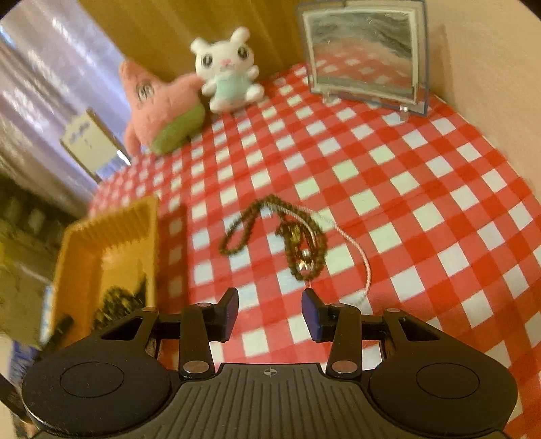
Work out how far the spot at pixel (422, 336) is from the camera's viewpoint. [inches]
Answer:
2.7 in
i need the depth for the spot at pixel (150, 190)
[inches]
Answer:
19.7 in
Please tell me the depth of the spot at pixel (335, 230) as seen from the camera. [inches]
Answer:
10.8 in
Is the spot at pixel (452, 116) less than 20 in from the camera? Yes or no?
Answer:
Yes
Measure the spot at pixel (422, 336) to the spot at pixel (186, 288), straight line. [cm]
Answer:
31.0 cm
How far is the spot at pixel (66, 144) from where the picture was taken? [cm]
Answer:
119.0 cm
